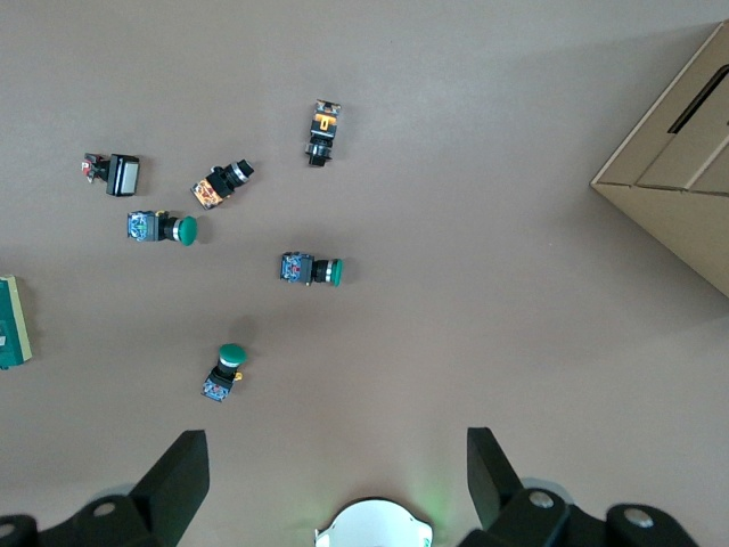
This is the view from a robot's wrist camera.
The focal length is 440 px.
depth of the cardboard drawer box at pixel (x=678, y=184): 43.3 cm
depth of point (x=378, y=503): 69.4 cm
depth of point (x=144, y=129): 55.2 cm
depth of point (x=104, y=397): 64.4 cm
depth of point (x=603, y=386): 66.4 cm
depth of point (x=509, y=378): 65.6 cm
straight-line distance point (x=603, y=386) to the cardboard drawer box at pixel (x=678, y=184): 35.2 cm
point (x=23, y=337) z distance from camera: 60.6 cm
